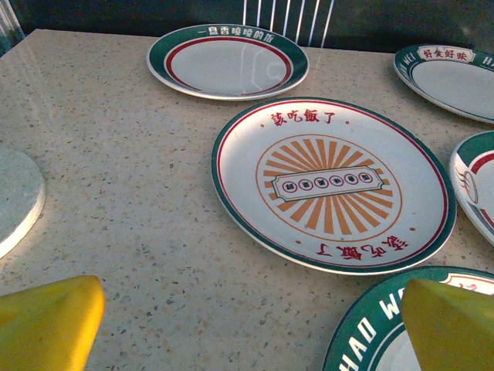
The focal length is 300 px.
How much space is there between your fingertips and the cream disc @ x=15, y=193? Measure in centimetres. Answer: 19.4 cm
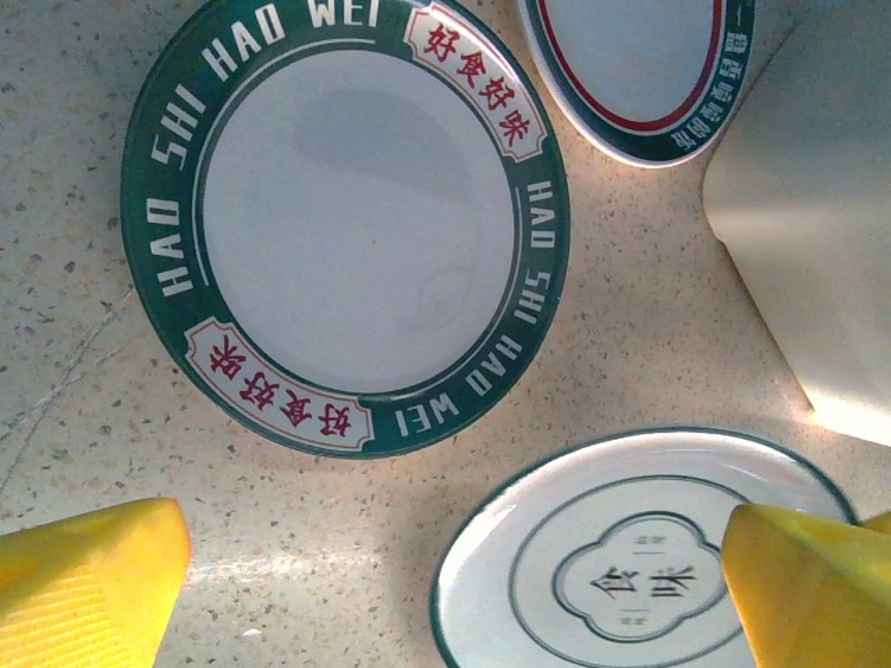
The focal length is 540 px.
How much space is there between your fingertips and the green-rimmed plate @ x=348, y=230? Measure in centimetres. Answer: 14.4 cm
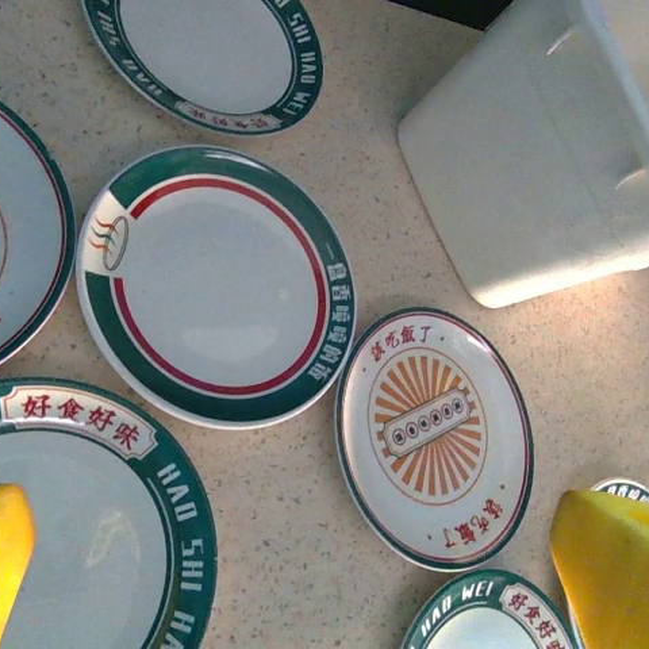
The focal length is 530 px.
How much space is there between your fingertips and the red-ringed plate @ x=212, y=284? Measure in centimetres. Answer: 24.9 cm
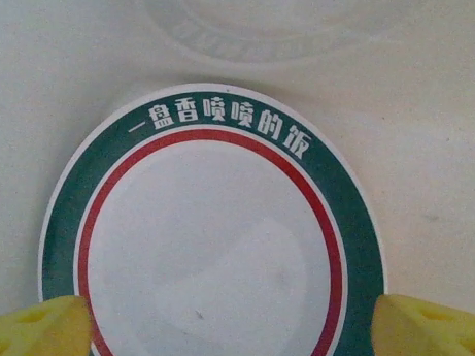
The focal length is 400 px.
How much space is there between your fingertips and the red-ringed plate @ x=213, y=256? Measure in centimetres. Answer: 11.8 cm
